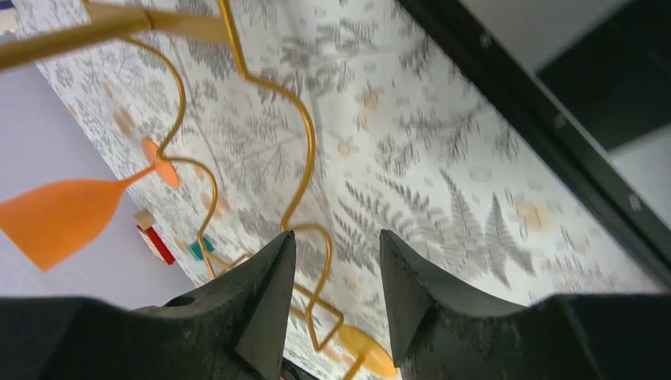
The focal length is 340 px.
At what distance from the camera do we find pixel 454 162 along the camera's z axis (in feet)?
0.552

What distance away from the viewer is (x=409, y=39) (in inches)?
5.82

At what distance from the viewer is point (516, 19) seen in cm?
10.3

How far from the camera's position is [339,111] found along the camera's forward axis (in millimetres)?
198

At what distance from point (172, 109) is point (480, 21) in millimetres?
310

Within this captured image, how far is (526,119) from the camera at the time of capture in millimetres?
117

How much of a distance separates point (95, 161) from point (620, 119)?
86.2 centimetres

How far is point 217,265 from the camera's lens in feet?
1.779

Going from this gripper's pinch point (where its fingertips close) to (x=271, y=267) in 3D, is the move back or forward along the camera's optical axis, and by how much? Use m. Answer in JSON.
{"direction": "back", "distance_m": 0.050}

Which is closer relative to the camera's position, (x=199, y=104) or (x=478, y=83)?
(x=478, y=83)

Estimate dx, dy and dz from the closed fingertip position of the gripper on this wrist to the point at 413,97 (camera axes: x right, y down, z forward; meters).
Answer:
(0.036, -0.064, 0.013)

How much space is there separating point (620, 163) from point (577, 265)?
69 millimetres

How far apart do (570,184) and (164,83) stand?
1.074 feet

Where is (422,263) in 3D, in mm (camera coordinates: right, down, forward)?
(25, 21, 103)

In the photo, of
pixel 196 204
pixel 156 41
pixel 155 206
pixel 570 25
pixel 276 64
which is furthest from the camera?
pixel 155 206

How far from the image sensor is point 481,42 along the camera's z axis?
113 mm

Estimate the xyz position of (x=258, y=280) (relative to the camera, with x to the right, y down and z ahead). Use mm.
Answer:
(-21, 23, 89)

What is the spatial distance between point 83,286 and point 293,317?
0.549m

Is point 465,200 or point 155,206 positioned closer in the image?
point 465,200

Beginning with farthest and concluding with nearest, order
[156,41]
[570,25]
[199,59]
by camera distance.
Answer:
[156,41]
[199,59]
[570,25]

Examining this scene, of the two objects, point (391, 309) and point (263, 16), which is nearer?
point (391, 309)

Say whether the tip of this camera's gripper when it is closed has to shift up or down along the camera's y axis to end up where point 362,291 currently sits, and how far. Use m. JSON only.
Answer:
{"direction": "down", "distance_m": 0.067}

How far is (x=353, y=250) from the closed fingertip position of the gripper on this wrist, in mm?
125

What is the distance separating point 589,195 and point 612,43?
51 millimetres

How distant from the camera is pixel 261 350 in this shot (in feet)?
0.282

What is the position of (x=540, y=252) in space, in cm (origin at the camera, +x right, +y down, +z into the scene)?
(9.8, 2.8, 16.5)

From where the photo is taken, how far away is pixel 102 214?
0.387 m
